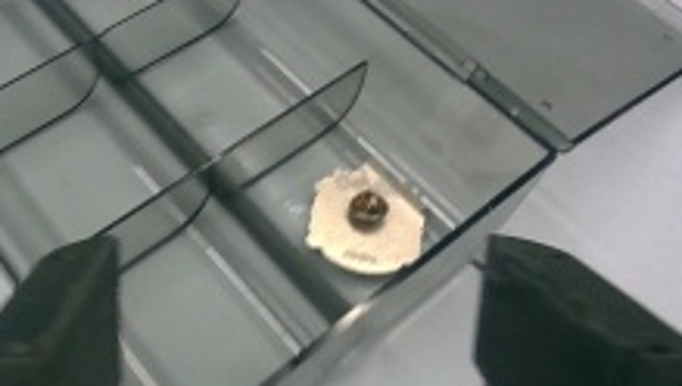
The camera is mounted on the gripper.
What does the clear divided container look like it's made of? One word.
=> Plastic
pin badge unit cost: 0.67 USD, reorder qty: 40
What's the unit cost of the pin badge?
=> The pin badge costs 0.67 USD per unit.
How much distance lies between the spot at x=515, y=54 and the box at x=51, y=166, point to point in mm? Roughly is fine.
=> 163 millimetres
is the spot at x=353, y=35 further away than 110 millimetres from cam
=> yes
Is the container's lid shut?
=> No, the lid is open.
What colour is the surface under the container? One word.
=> White
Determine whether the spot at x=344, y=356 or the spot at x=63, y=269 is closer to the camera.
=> the spot at x=63, y=269
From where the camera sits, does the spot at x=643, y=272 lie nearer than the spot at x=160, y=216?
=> no
